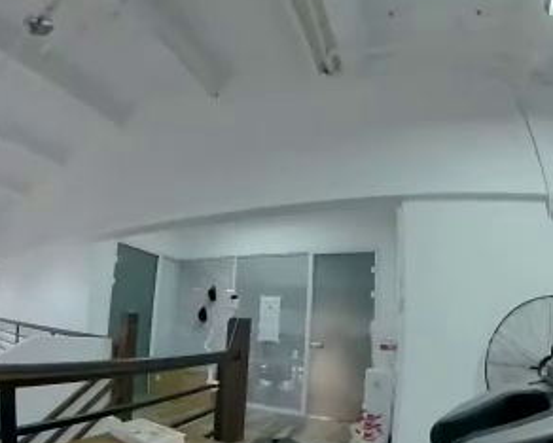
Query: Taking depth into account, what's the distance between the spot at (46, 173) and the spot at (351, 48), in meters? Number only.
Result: 4.96
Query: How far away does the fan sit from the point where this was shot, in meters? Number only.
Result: 1.23
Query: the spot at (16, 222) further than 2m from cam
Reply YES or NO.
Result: YES.
